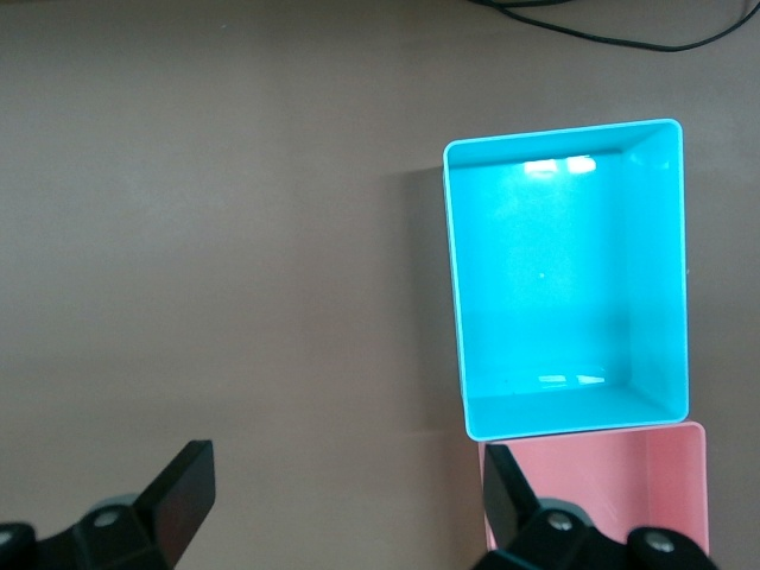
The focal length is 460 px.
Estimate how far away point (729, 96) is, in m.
0.55
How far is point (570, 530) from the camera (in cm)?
10.1
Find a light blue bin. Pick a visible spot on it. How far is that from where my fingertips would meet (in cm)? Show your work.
Where the fingertips would meet: at (352, 454), depth ≈ 16.4 cm
Light blue bin: at (568, 252), depth ≈ 57.1 cm
Ahead = object depth - fingertip depth = 57.1 - 16.4 = 40.7 cm
Right of the fingertips ≈ 24.2 cm
Down from the fingertips ≈ -10.3 cm
Total distance = √(ahead² + right² + down²) = √(40.7² + 24.2² + (-10.3)²) = 48.5 cm
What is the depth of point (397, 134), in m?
0.56
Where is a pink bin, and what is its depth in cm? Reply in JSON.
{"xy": [634, 477], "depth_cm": 59.5}
